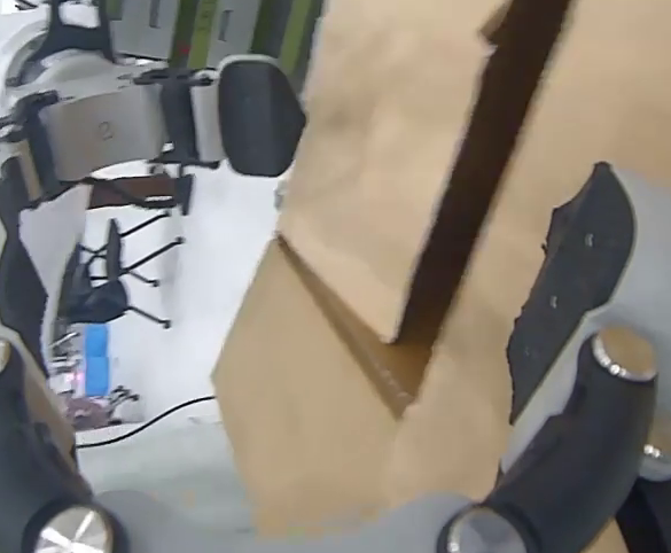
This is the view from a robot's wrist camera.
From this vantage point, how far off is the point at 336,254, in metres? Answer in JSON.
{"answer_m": 0.295}
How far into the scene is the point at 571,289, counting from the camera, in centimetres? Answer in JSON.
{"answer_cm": 8.9}
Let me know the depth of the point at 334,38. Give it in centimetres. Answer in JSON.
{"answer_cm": 27.3}
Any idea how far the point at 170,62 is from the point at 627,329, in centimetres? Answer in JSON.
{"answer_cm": 194.8}
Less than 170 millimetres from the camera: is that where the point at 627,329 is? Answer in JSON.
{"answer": true}
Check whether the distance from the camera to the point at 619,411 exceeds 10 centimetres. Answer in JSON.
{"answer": false}
